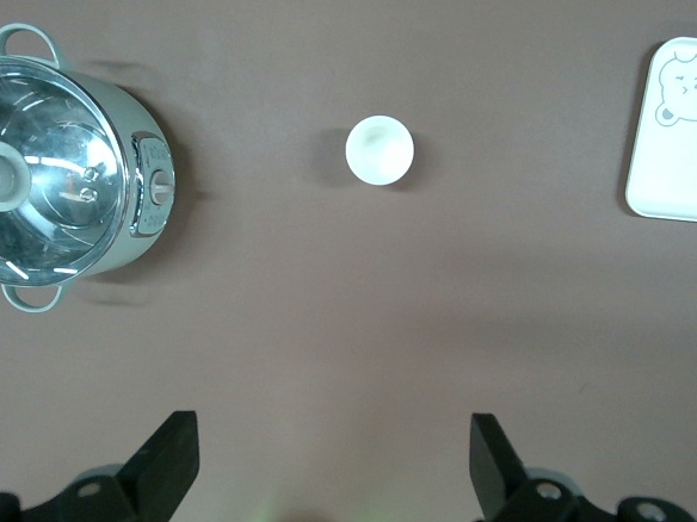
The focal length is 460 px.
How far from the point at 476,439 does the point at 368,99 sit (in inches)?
20.73

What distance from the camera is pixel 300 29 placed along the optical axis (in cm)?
58.7

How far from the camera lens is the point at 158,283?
65.3cm

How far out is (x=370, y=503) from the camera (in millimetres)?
692

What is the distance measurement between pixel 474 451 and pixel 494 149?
0.52 metres

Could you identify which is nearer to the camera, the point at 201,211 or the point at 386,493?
the point at 201,211

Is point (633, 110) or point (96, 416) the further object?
point (96, 416)

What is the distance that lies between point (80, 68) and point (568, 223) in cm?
67.3

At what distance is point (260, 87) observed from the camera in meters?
0.60

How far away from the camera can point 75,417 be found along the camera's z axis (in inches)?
27.35

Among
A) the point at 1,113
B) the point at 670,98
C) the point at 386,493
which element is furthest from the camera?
the point at 386,493

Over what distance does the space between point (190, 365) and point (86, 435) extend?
20.1cm

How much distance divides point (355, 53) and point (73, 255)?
0.42 m

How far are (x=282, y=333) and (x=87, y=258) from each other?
261 mm

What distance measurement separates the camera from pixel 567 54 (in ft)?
1.88

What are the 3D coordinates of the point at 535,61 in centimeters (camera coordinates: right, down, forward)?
(23.7, -25.3, 57.7)

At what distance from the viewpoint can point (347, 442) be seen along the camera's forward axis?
26.67 inches

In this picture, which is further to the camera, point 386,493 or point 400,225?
point 386,493

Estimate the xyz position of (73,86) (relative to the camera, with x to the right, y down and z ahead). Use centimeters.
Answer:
(-28.1, -17.9, 47.9)

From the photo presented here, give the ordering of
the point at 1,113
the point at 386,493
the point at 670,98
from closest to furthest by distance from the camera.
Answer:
the point at 1,113, the point at 670,98, the point at 386,493

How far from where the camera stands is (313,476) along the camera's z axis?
0.69 m

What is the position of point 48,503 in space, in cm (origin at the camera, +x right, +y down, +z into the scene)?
(-7.0, 5.7, 10.9)

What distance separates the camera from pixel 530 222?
61.0 centimetres
